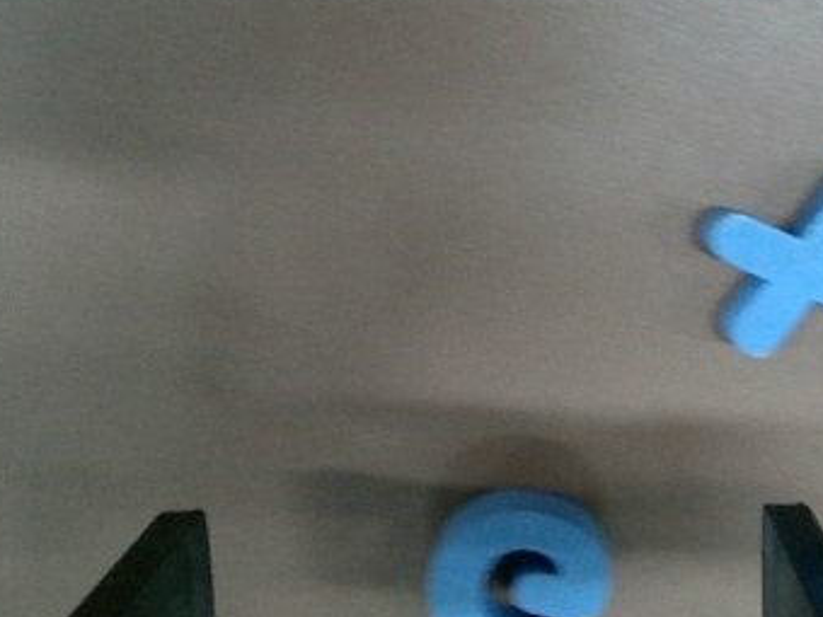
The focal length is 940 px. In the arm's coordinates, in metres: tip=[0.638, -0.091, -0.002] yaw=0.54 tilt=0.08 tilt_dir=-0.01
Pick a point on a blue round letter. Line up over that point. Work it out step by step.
Blue round letter: at (516, 579)
Where the gripper would land: (488, 521)
Offset right in the image: about 0.005 m
Offset up in the image: about -0.009 m
Image right, in the arm's axes = (cos(yaw), sin(yaw)) = (cos(0.54), sin(0.54)) = (0.858, 0.514)
Image up, in the arm's axes = (-sin(yaw), cos(yaw)) = (-0.514, 0.858)
Move = offset right * image right + offset up * image up = 0.005 * (0.858, 0.514) + (-0.009) * (-0.514, 0.858) = (0.009, -0.005) m
New position = tip + move = (0.638, -0.091) + (0.009, -0.005) = (0.647, -0.096) m
Length of the move = sqrt(0.009^2 + (-0.005)^2) = 0.010 m
Lined up before the move (within 0.02 m)? 0.010 < 0.02, so yes
